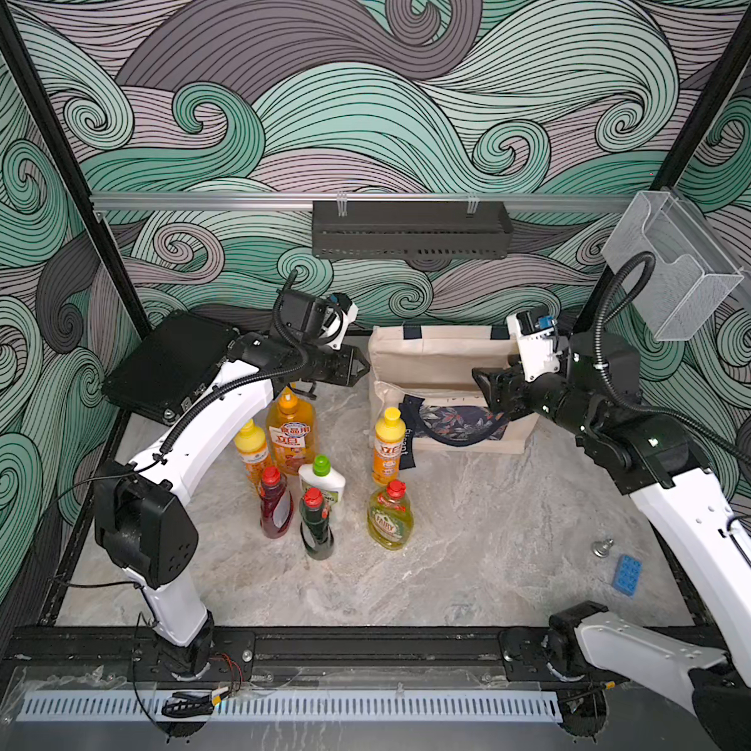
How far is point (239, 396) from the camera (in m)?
0.532
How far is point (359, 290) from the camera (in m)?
1.184
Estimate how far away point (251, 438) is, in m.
0.787
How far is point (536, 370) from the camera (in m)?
0.600
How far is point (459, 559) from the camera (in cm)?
85.9
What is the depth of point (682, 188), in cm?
90.5
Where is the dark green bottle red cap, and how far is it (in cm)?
(318, 539), 77.3 cm
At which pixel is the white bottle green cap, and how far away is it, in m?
(320, 474), 0.783 m
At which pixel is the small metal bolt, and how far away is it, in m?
(601, 549), 0.848 m
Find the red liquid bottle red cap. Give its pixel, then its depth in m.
(276, 515), 0.803 m
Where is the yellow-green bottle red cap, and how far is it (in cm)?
(392, 519), 79.1 cm
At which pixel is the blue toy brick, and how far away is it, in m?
(626, 578), 0.816 m
